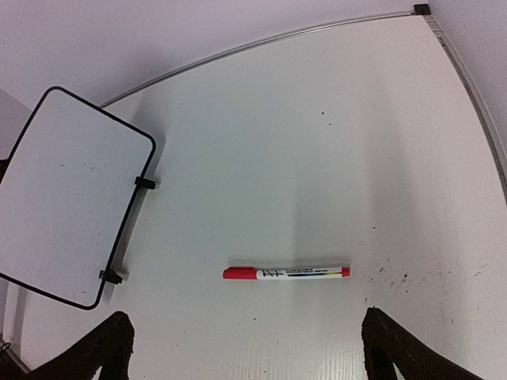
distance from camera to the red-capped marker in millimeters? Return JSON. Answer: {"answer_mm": 277}
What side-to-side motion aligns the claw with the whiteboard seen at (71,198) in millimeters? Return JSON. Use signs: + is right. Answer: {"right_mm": -258}
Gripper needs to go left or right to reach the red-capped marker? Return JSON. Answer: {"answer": "right"}
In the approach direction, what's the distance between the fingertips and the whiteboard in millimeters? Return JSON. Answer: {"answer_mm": 238}
